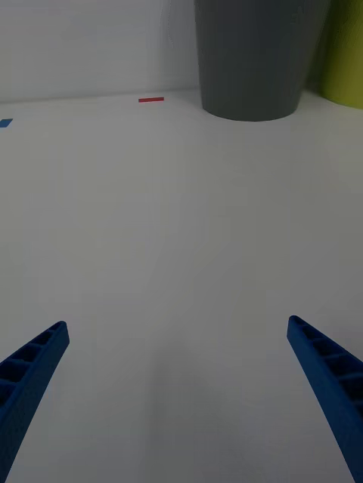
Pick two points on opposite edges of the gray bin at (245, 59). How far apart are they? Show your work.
Real span: about 15.6 cm
Opposite edges: (199, 60), (311, 60)
Span in the image = 311 - 199 = 112 px
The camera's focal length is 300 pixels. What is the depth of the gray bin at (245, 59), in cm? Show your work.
Depth = focal length * real span / span in the image = 300 * 15.6 / 112 = 41.8 cm
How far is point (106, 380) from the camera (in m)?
0.17
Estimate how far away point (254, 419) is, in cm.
15.4
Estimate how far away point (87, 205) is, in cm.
29.8
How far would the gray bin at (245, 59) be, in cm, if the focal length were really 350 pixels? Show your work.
Depth = focal length * real span / span in the image = 350 * 15.6 / 112 = 48.8 cm
